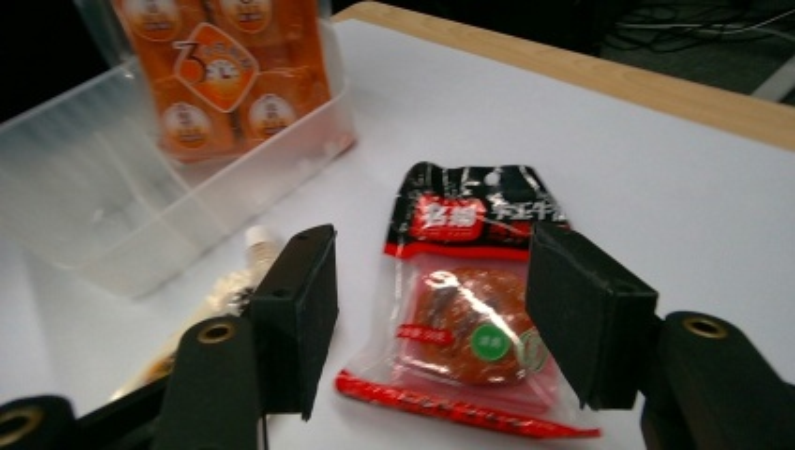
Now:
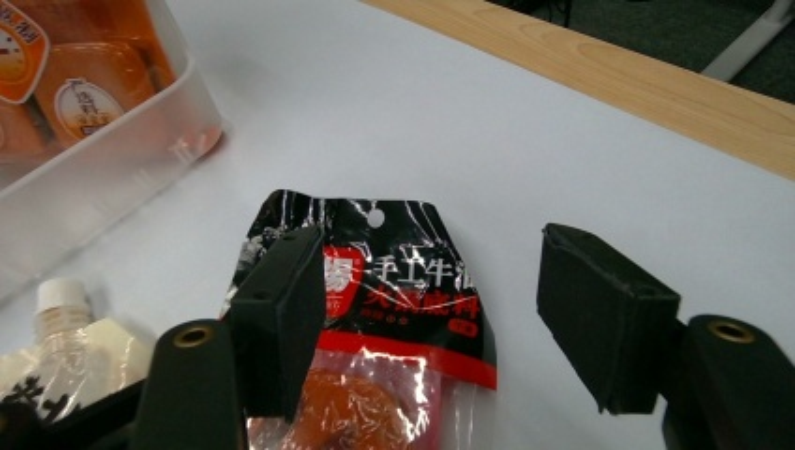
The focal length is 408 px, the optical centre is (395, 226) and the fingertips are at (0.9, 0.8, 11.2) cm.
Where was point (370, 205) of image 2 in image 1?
[486, 170]
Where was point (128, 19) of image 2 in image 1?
[309, 54]
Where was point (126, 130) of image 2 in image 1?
[300, 130]
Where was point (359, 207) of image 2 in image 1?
[478, 172]
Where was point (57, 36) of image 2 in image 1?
[263, 66]
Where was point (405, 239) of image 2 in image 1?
[514, 190]
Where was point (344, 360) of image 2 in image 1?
[481, 262]
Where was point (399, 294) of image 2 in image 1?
[513, 225]
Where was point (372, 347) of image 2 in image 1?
[501, 254]
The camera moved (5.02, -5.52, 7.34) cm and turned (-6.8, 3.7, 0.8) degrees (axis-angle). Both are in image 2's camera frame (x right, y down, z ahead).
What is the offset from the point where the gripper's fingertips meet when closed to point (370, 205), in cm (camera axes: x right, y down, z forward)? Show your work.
In image 1: (486, 170)
Lens distortion: small
With the camera's turn undone = (486, 170) rotated by (6.8, -3.7, -0.8) degrees = (459, 119)
Parallax in x = 459 − 370 = 89 px
Pixels from centre = 459 − 395 = 64 px
Depth = (focal length × move right − pixels from centre × move ahead) ÷ parallax = (408 × 5.02 − 64 × 7.34) ÷ 89 = (2048.16 − 469.76) ÷ 89 = 1578.4 ÷ 89 = 17.7 cm
Right of the camera = (x − centre x) × depth ÷ focal length = (370 − 395) × 17.7 ÷ 408 = -1.1 cm
Down from the camera = (y − centre y) × depth ÷ focal length = (205 − 226) × 17.7 ÷ 408 = -0.9 cm
From the fingertips = (right, down, depth) − fingertips = (-1.1, -0.9, 17.7) − (0.9, 0.8, 11.2) = (-2.0, -1.7, 6.5) cm
Between the fingers? no
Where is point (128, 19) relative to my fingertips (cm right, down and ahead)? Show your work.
In image 1: (309, 54)
Lens distortion: small
With the camera's turn undone = (309, 54) rotated by (6.8, -3.7, -0.8) degrees = (272, -8)
Parallax in x = 272 − 128 = 144 px
Pixels from centre = 272 − 395 = -123 px
Depth = (focal length × move right − pixels from centre × move ahead) ÷ parallax = (408 × 5.02 − (-123) × 7.34) ÷ 144 = (2048.16 − (-902.82)) ÷ 144 = 2950.98 ÷ 144 = 20.5 cm
Right of the camera ≈ -13.6 cm
Down from the camera ≈ -10.5 cm
From the fingertips = (right, down, depth) − fingertips = (-13.6, -10.5, 20.5) − (0.9, 0.8, 11.2) = (-14.5, -11.3, 9.3) cm
Between the fingers? no
